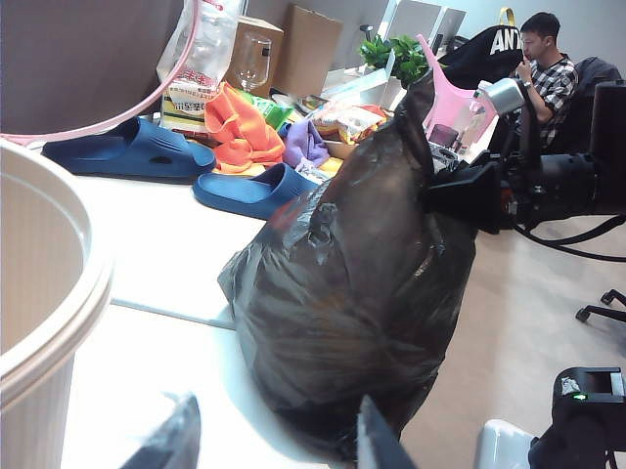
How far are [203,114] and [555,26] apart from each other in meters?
2.657

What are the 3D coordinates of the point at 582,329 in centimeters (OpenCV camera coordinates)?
(130.3, 47.0, 222.9)

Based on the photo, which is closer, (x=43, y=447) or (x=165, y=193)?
(x=43, y=447)

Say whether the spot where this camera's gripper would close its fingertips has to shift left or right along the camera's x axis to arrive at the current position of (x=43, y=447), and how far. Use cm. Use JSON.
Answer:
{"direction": "left", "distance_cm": 14.4}

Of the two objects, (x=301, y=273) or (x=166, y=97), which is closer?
(x=301, y=273)

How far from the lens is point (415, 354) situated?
0.405 metres

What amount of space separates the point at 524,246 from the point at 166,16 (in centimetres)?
258.0

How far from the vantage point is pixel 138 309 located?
54.3 centimetres

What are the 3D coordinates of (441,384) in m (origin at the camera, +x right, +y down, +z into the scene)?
(0.444, 0.550, 1.645)

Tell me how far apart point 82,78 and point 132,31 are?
129 mm

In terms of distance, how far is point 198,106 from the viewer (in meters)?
0.884

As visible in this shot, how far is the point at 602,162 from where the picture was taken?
1.228 ft

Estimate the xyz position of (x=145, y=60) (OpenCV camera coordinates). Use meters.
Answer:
(-0.343, -0.343, 0.871)

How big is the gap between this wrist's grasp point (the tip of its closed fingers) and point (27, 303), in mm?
295

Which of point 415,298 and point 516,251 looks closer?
point 415,298

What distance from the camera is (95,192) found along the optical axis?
0.712m

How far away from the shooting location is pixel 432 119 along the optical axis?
1397 mm

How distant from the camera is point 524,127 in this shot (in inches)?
15.08

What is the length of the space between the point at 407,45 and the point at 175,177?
997 mm

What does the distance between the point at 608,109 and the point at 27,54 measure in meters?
0.751

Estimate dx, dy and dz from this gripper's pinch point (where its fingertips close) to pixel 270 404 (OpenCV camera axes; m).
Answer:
(-0.044, 0.139, 0.373)

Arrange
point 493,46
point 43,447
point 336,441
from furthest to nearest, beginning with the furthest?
point 493,46, point 336,441, point 43,447

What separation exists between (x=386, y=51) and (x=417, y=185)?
47.44 inches

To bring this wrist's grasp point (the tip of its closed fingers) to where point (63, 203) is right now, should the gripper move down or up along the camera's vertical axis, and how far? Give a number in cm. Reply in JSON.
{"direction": "up", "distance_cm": 5.7}

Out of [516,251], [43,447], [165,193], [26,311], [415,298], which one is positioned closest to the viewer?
[43,447]

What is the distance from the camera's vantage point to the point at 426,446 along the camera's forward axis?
140.8 cm

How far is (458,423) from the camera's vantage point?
1520 mm
